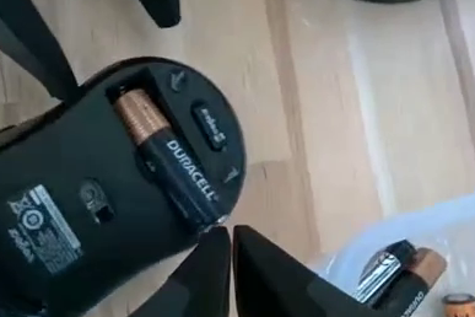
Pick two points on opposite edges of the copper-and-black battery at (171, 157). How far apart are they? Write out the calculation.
Actual span ~ 1.1 cm
Edges: (151, 173), (186, 147)
Apparent span = sqrt((186 - 151)**2 + (173 - 147)**2) = 44 px
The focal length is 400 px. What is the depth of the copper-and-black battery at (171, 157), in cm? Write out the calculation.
Distance = focal length * actual span / apparent span = 400 * 1.1 / 44 = 10.0 cm
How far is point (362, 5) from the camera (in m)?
0.20
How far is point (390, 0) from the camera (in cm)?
19.9
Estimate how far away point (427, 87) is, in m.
0.20
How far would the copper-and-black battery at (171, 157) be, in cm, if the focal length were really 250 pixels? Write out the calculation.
Distance = focal length * actual span / apparent span = 250 * 1.1 / 44 = 6.2 cm
